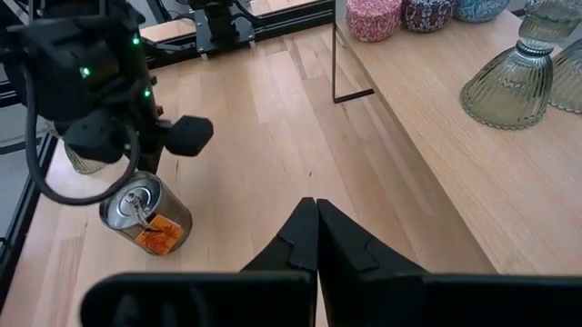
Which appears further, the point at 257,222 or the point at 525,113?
the point at 257,222

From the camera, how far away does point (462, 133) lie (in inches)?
10.27

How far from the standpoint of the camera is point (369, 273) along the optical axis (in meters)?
0.058

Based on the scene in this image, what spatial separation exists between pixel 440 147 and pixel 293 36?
479 millimetres

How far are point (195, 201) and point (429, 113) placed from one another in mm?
327

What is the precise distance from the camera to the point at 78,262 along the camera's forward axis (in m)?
0.398

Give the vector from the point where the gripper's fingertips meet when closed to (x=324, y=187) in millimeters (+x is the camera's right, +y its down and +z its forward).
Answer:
(40, 17, 305)

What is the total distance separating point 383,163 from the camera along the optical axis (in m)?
0.424

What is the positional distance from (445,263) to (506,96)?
0.192 metres

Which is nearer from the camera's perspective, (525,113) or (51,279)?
(525,113)

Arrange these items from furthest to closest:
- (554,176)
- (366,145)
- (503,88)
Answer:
(366,145) → (503,88) → (554,176)

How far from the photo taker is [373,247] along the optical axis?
6.9 cm

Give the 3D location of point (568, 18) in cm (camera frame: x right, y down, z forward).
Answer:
(18.9, -9.7, 19.8)

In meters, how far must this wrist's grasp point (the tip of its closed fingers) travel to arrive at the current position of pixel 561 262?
0.191

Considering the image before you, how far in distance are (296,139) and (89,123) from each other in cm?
27.6

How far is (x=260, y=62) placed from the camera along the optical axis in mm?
602

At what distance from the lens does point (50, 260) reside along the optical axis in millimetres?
406

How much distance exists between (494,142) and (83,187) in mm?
560

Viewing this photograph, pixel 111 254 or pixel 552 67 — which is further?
pixel 111 254

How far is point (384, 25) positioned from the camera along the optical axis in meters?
0.331

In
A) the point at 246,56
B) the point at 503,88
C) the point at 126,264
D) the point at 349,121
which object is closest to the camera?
the point at 503,88

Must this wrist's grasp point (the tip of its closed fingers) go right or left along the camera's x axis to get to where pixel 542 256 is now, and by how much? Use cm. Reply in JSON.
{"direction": "right", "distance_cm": 15.8}

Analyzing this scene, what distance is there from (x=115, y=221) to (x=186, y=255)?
10.3 centimetres

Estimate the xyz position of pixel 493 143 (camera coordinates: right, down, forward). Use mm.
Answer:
(176, -16, 250)

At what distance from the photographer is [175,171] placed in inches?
18.36

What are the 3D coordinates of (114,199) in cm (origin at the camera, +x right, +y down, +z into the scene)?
(-19.6, 4.2, 32.9)

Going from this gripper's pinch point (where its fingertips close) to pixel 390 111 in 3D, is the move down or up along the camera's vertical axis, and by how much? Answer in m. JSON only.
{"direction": "up", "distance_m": 0.070}
